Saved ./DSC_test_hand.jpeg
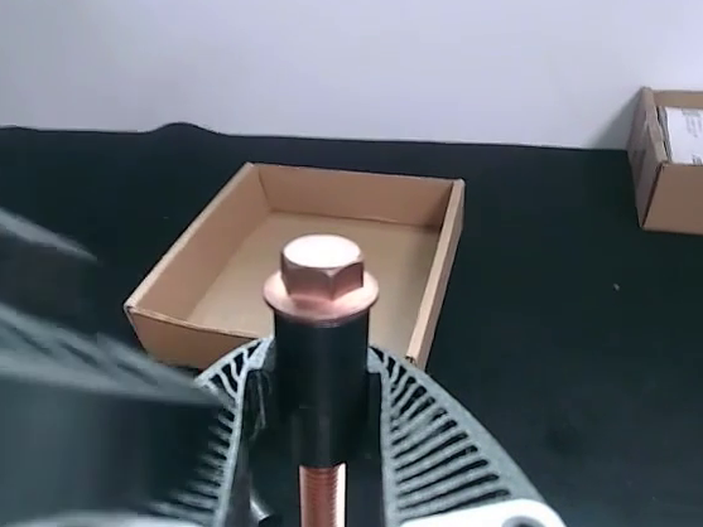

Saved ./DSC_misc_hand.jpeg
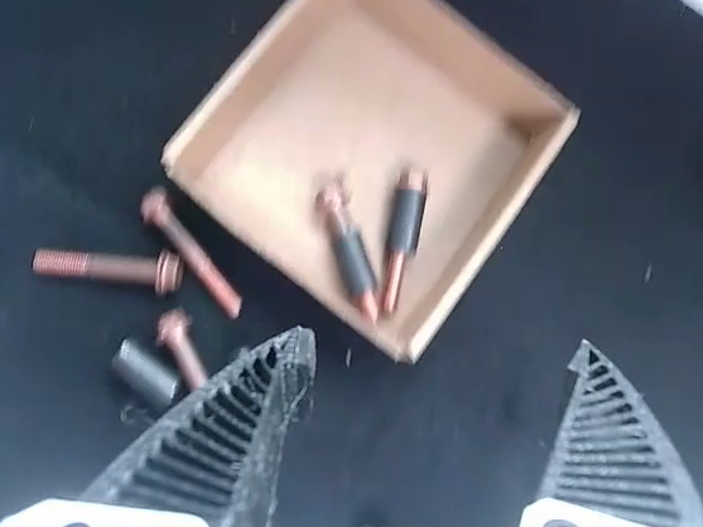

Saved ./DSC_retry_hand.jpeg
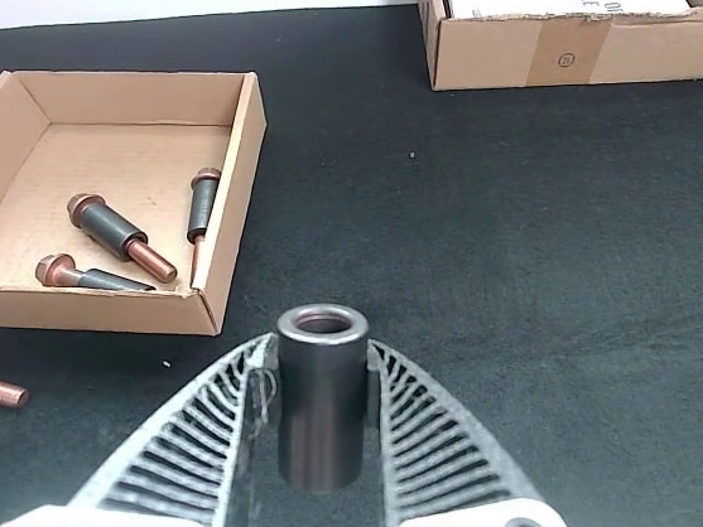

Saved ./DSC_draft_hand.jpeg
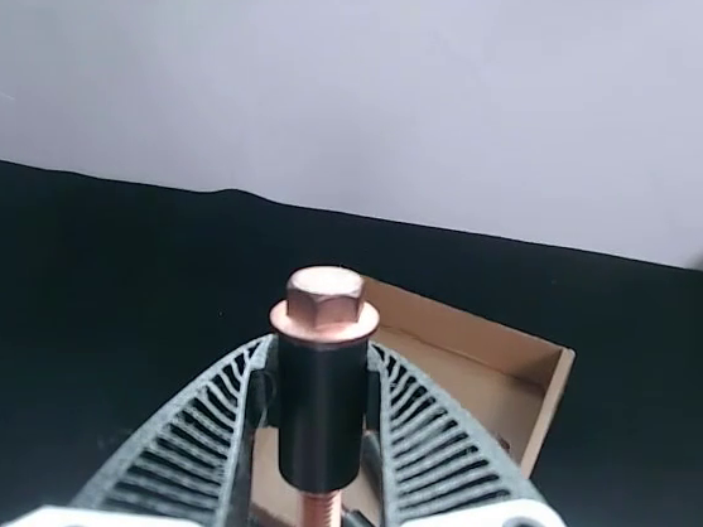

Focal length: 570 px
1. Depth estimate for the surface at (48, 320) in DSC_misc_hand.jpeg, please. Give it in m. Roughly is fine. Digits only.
0.31
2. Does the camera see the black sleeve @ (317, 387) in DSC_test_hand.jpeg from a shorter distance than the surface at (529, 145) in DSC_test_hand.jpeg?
Yes
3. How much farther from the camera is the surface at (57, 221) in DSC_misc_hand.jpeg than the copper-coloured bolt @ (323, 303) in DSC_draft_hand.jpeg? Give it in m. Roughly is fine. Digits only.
0.20
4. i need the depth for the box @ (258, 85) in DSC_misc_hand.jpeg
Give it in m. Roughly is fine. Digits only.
0.30
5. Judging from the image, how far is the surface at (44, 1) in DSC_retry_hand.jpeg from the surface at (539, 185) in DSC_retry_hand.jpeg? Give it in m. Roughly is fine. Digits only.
0.38
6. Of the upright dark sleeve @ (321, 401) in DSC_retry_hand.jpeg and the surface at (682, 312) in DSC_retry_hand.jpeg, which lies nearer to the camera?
upright dark sleeve @ (321, 401) in DSC_retry_hand.jpeg
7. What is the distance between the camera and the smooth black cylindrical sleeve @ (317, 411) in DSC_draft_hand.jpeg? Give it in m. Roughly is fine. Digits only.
0.12
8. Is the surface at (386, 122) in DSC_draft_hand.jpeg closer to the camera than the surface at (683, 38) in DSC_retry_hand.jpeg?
No
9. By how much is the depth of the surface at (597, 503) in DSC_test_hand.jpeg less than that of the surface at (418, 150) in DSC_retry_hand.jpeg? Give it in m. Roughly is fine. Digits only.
0.11
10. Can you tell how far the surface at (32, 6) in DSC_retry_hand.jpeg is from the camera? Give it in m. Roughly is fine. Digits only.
0.42
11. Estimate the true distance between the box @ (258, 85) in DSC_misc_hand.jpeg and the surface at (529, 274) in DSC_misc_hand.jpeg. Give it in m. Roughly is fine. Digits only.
0.18
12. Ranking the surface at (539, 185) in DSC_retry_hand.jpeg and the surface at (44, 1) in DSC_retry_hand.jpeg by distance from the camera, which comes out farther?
surface at (44, 1) in DSC_retry_hand.jpeg
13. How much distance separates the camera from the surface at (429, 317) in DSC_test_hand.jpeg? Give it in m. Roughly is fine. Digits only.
0.29
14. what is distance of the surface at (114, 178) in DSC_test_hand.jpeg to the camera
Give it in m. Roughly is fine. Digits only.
0.49
